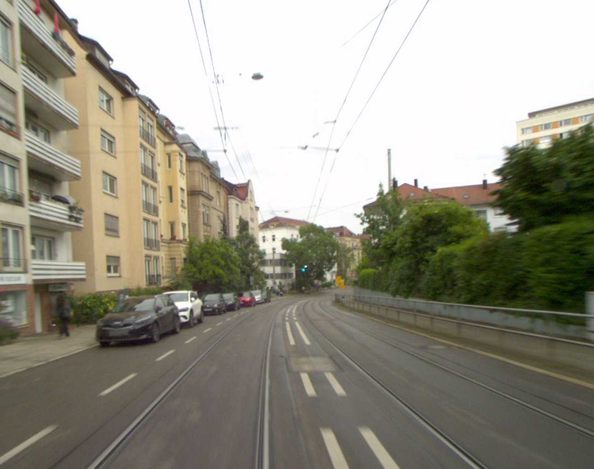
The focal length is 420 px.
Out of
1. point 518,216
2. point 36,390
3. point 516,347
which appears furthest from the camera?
point 518,216

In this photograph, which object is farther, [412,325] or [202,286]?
[202,286]

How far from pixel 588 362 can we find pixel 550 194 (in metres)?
4.82

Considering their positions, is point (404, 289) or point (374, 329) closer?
point (374, 329)

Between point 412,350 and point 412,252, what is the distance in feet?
44.4

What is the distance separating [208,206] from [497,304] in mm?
41419

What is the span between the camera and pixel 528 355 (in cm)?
919

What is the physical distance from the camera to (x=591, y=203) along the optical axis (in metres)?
11.9

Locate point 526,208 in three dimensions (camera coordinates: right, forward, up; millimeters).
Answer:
(5953, 12460, 597)

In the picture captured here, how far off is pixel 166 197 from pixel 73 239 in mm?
15327

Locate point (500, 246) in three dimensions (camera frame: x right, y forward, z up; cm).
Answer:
(623, 1444, -50)

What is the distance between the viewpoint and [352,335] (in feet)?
44.3

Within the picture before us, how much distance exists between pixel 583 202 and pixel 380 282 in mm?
21208

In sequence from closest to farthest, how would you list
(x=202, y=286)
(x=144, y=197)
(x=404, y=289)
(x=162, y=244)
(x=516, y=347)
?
1. (x=516, y=347)
2. (x=404, y=289)
3. (x=144, y=197)
4. (x=162, y=244)
5. (x=202, y=286)

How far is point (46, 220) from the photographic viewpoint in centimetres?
1982

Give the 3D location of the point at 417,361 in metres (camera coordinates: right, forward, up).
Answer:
(2.40, 8.84, -2.64)

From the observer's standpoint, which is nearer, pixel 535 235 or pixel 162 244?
pixel 535 235

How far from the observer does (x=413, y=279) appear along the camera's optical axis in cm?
2412

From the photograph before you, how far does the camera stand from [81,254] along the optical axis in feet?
82.1

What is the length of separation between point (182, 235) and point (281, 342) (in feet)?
101

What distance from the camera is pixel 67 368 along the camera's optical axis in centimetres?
884

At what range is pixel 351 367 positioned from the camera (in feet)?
26.6

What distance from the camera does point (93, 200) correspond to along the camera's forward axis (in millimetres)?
25362
